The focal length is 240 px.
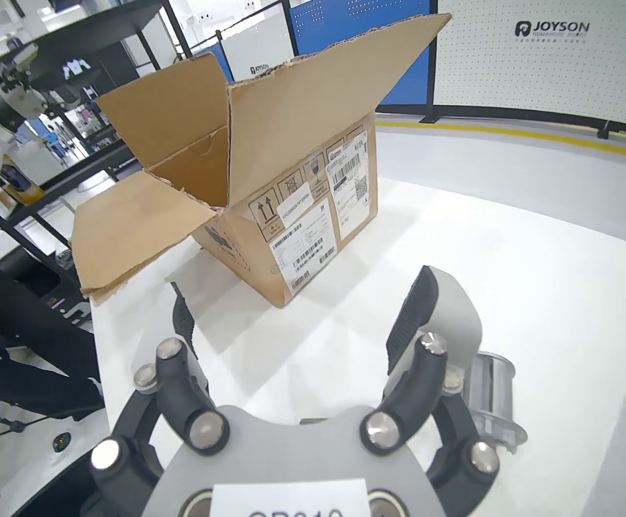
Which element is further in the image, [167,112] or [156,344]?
[167,112]

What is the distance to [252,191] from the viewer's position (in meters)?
0.207

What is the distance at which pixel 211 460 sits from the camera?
5.2 centimetres

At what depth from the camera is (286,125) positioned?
176 millimetres

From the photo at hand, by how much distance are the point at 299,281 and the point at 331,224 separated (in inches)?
3.36

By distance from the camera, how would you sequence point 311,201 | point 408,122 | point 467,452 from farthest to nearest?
point 408,122
point 311,201
point 467,452

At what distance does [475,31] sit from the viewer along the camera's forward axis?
4.632 feet

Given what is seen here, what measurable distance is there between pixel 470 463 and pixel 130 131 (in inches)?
21.49

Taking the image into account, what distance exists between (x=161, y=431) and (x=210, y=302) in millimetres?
161

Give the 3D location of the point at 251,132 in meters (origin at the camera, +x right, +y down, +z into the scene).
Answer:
(-0.036, -0.084, 0.155)

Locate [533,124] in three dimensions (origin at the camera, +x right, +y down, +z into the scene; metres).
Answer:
(1.617, -0.962, 1.528)

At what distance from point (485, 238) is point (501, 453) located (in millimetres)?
239

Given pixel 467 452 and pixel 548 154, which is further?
pixel 548 154

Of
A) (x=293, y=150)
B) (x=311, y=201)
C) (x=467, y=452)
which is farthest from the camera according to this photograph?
(x=311, y=201)

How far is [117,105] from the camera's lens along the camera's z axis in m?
0.366

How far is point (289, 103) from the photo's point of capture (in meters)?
0.161

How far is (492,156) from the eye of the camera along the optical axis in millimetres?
1418

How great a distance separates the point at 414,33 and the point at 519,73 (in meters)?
2.094

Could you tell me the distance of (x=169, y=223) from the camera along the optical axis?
0.677 feet

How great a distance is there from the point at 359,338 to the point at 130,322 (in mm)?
361

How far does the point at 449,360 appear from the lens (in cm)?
7.9

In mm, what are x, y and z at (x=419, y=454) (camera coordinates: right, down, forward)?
(93, 157, 187)
